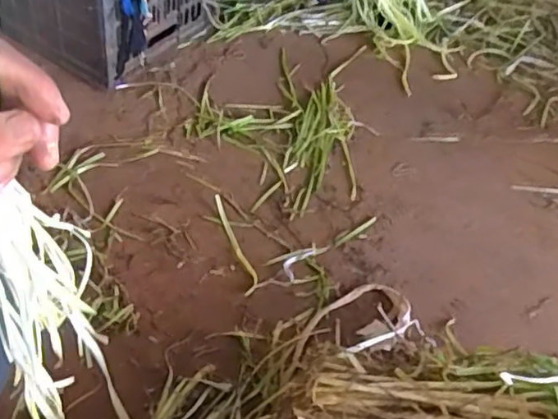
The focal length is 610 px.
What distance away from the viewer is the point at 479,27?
1.459 meters

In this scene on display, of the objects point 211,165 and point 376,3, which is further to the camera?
point 376,3

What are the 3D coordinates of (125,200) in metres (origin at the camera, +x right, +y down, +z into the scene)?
(-0.250, -0.015, 0.962)

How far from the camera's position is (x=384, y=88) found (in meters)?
1.293

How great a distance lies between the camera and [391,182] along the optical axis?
3.594ft

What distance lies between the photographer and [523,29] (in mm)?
1445

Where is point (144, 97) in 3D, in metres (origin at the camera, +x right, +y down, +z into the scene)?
(-0.263, -0.218, 1.153)

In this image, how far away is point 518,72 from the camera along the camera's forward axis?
1381 millimetres

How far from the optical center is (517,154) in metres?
1.194

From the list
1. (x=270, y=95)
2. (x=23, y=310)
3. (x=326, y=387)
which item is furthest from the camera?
(x=270, y=95)

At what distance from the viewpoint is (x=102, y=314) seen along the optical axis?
32.83 inches

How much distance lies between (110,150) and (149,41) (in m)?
0.278

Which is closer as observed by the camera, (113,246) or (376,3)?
(113,246)

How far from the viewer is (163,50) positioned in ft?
4.047

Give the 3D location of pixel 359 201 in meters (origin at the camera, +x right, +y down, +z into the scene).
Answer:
(0.129, -0.014, 1.052)

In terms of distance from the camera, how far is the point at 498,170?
1.158m

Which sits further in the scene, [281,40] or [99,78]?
[281,40]

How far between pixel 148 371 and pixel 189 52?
2.329 ft

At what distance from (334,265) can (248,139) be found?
298 millimetres

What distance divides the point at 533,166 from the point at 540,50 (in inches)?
15.08

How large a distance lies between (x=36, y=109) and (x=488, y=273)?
2.823ft

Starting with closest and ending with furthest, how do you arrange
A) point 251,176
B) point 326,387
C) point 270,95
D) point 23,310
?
point 23,310
point 326,387
point 251,176
point 270,95

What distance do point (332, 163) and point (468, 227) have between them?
0.800 feet
